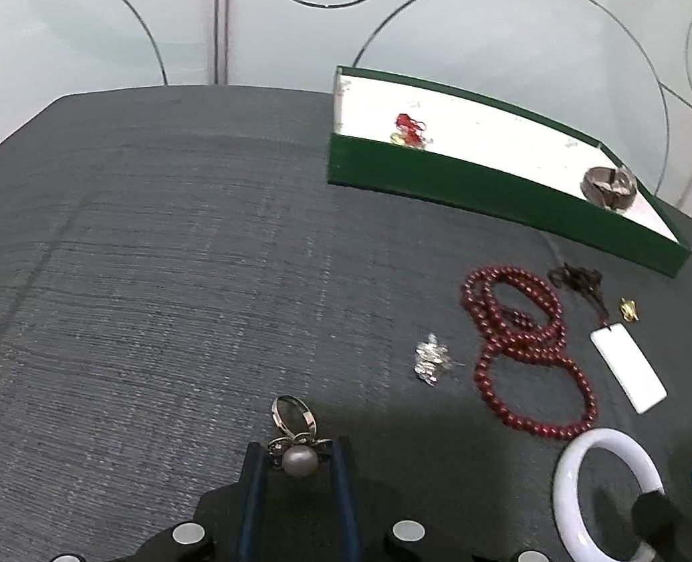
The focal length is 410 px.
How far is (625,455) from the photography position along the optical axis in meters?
0.148

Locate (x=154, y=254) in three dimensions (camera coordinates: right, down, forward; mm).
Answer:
(-97, -16, 195)

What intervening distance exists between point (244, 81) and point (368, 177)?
0.306 meters

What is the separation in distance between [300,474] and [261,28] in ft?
1.565

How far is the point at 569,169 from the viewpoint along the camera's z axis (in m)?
0.399

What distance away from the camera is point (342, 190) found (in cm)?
26.3

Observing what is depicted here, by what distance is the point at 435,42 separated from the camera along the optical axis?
1.388 feet

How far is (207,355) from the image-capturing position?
15.7 centimetres

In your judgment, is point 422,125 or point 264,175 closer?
point 264,175

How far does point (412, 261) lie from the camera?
221 millimetres

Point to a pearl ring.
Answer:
[298, 458]

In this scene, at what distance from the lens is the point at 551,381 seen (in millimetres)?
177

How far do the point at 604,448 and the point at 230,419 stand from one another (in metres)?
0.165

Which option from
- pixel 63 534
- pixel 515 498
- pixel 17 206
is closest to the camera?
pixel 63 534

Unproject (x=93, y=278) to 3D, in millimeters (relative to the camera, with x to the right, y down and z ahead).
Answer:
(-125, -5, 178)

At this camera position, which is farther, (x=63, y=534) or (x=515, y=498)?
(x=515, y=498)

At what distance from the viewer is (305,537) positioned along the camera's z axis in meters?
0.112

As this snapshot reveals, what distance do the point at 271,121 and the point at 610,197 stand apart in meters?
0.323
